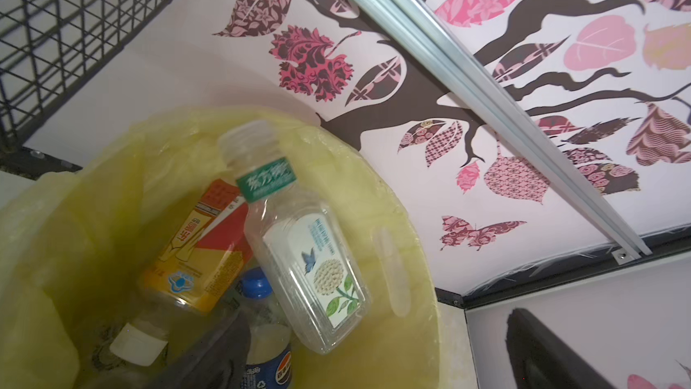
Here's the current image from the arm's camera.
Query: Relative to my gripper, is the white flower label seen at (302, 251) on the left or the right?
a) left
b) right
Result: a)
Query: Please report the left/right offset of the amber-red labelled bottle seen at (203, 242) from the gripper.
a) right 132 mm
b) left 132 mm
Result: b)
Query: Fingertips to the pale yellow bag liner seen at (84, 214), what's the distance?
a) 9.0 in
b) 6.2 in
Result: b)
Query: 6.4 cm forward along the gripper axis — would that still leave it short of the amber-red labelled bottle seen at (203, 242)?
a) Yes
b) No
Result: a)
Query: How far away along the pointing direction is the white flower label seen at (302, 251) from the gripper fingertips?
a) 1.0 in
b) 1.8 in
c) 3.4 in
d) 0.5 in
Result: c)
